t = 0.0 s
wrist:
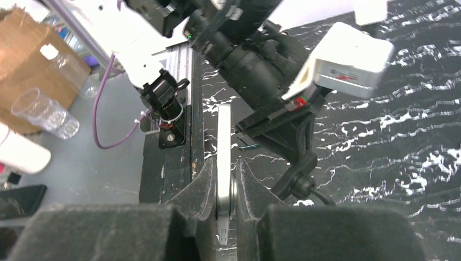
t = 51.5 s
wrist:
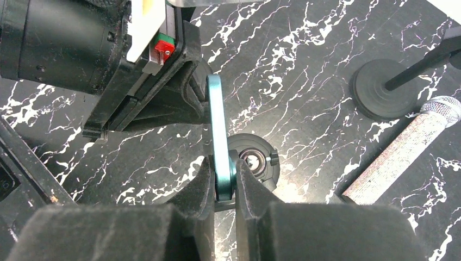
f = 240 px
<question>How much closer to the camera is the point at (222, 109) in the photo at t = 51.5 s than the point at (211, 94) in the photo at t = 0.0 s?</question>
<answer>515 millimeters.</answer>
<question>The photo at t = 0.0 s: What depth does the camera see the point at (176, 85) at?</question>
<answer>543 millimeters.</answer>
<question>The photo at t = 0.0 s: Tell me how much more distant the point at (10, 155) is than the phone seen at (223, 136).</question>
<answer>458 millimeters.</answer>
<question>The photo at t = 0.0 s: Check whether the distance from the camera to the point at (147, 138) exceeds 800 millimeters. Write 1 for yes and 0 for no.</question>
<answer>0</answer>
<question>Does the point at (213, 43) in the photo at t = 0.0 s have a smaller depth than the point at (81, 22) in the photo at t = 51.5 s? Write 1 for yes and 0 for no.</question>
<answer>0</answer>
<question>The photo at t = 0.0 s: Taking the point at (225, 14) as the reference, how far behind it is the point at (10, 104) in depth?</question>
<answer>450 millimeters.</answer>
